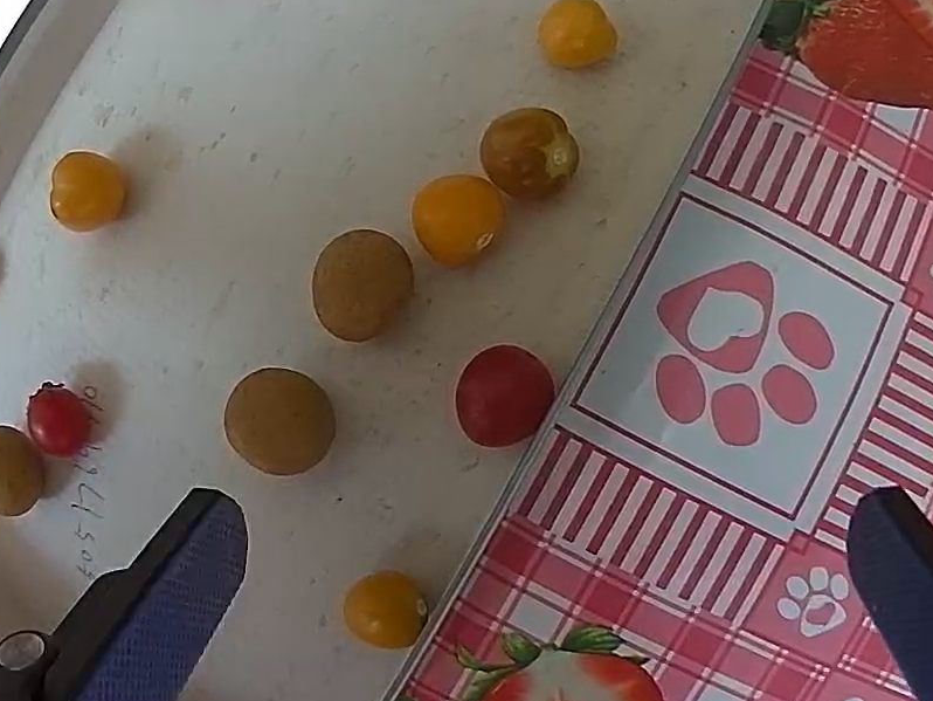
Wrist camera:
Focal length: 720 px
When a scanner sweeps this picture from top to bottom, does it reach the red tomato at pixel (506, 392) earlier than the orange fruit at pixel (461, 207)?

no

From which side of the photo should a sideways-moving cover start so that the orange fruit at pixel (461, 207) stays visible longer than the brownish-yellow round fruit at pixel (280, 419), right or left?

left

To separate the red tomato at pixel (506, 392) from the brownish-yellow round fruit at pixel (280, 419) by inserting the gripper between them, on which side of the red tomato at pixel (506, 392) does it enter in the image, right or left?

left

